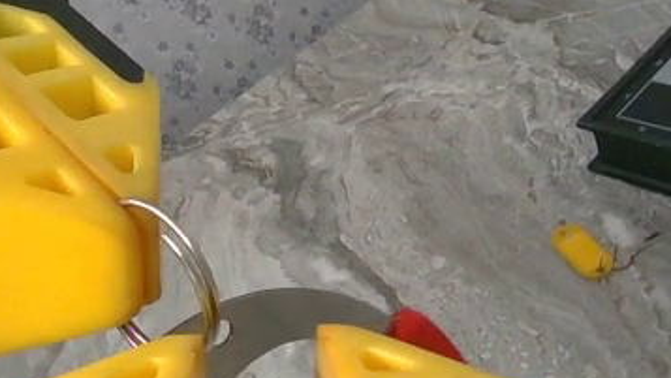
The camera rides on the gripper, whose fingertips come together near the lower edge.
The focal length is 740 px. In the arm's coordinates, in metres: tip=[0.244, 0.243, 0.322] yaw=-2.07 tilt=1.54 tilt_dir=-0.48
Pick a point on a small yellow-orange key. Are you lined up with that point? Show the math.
Small yellow-orange key: at (583, 249)
Going straight down, the gripper lands: below the picture
Gap right in the picture ~ 0.099 m
Gap up in the picture ~ 0.290 m
Picture right, in the arm's axes = (cos(yaw), sin(yaw)) = (cos(-2.07), sin(-2.07)) = (-0.479, -0.878)
Picture up, in the arm's axes = (-sin(yaw), cos(yaw)) = (0.878, -0.479)
Move = gap right * picture right + gap up * picture up = 0.099 * (-0.479, -0.878) + 0.290 * (0.878, -0.479) = (0.207, -0.226) m
New position = tip + move = (0.244, 0.243) + (0.207, -0.226) = (0.451, 0.017) m
Length of the move = sqrt(0.207**2 + (-0.226)**2) = 0.306 m
Lined up (within 0.02 m)? 0.306 >= 0.02, so no
